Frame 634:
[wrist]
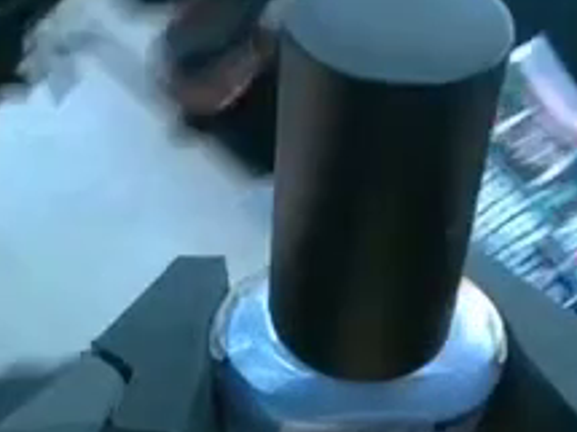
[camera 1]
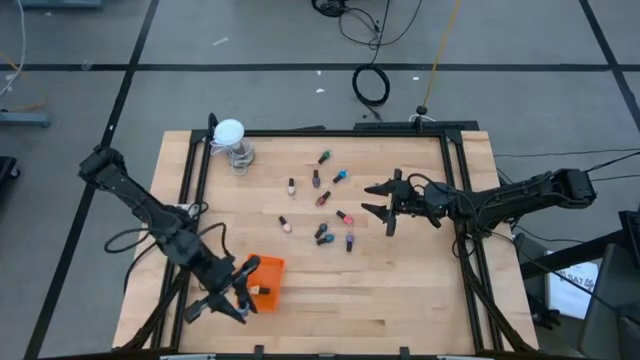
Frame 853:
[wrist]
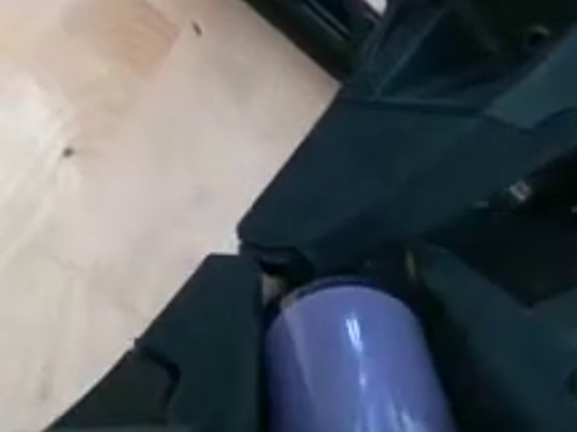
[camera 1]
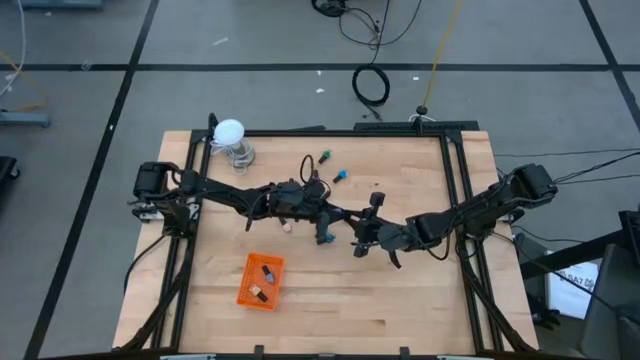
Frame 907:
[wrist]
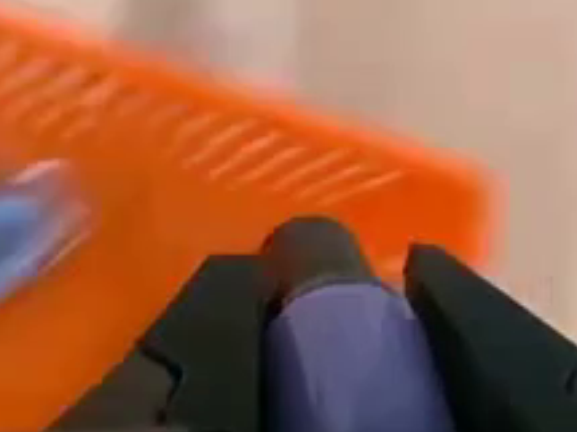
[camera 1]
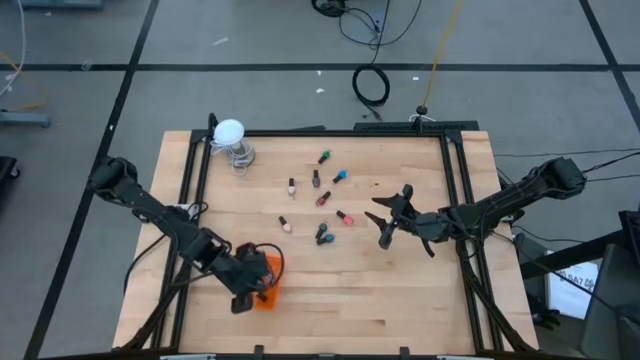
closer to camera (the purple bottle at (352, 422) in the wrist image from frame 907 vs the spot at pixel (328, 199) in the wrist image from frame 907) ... the purple bottle at (352, 422) in the wrist image from frame 907
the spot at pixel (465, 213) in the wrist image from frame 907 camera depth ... 7 inches
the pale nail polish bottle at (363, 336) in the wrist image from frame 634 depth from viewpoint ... 3 inches
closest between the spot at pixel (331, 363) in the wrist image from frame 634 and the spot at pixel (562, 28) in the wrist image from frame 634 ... the spot at pixel (331, 363) in the wrist image from frame 634
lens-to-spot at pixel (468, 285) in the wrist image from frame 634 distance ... 4 inches
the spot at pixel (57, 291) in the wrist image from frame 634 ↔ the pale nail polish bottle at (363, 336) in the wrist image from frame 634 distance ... 73 inches
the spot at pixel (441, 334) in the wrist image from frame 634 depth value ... 3 inches
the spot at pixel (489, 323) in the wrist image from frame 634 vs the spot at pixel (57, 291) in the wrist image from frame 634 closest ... the spot at pixel (489, 323) in the wrist image from frame 634
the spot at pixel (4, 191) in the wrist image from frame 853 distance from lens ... 12 inches
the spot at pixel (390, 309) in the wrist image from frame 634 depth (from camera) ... 3 inches
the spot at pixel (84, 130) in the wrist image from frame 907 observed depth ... 8 inches
